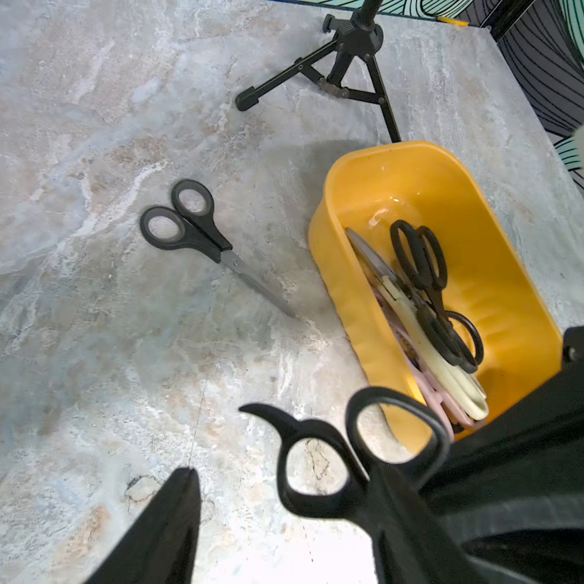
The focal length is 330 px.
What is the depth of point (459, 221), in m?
0.32
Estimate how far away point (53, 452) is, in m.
0.19
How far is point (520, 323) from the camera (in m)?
0.29
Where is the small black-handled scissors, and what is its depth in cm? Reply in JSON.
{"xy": [425, 266], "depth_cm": 29.9}
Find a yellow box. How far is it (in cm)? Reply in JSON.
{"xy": [409, 181], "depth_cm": 31.6}
